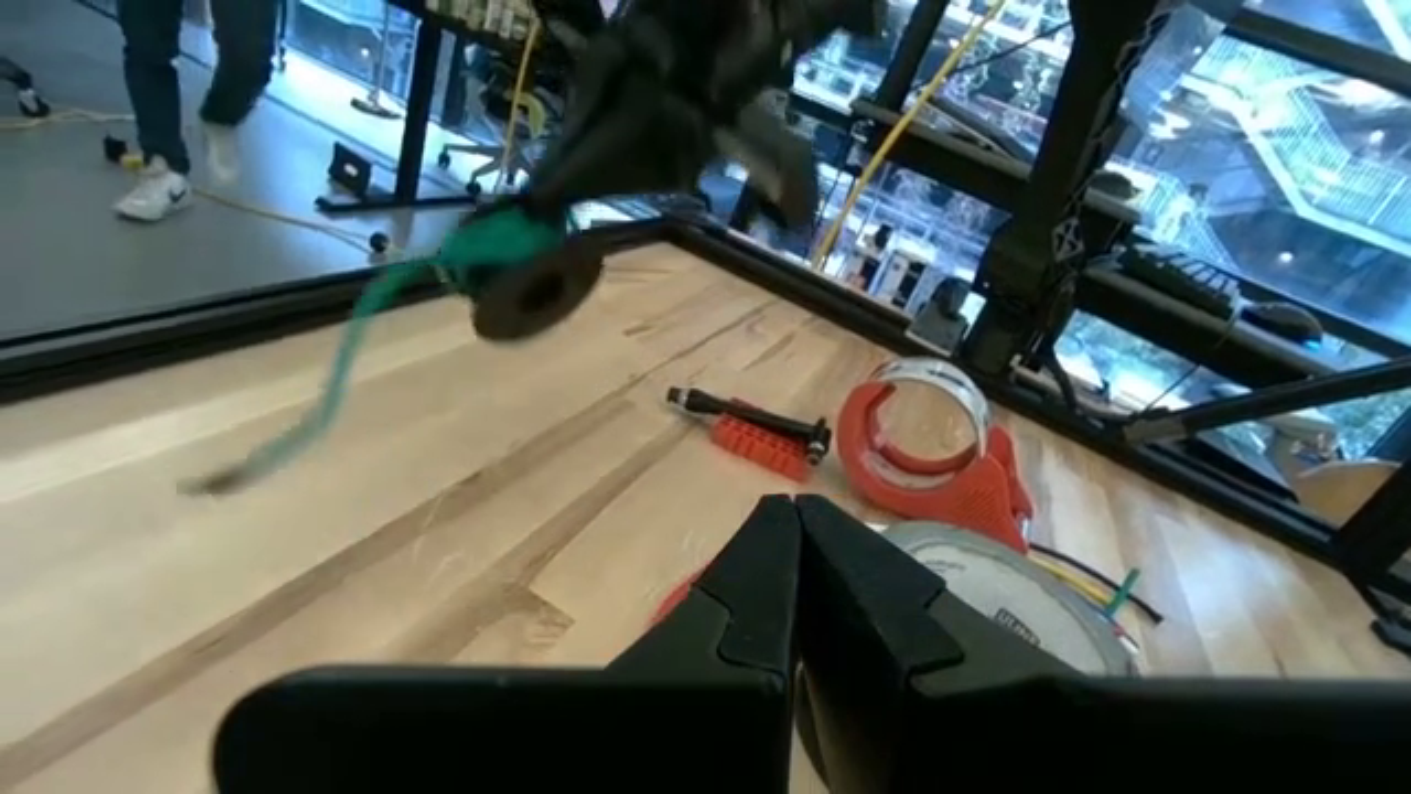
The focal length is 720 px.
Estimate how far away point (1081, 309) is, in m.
1.020
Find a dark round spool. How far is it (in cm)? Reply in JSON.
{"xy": [525, 298], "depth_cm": 31.8}
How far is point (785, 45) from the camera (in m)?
0.326
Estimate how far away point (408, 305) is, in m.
0.462
